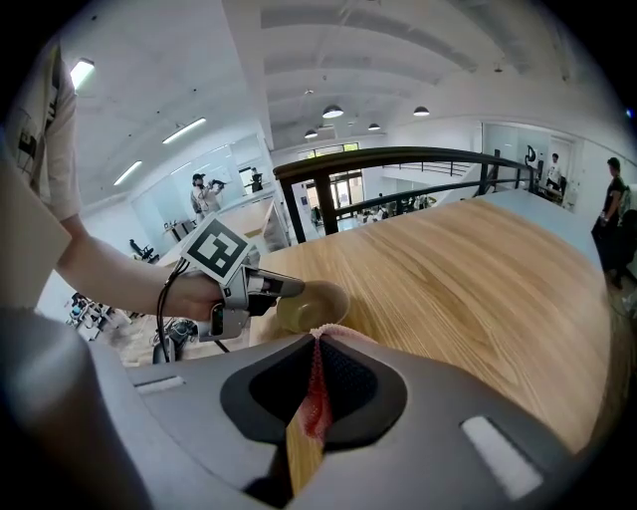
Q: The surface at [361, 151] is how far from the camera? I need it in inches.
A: Approximately 21.3 in
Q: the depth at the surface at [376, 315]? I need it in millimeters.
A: Approximately 248 mm
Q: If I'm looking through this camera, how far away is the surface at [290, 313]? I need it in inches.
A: Approximately 10.3 in
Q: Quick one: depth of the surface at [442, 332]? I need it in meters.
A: Approximately 0.187 m
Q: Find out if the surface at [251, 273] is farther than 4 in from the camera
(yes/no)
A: Yes
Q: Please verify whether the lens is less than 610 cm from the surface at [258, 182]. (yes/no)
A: Yes
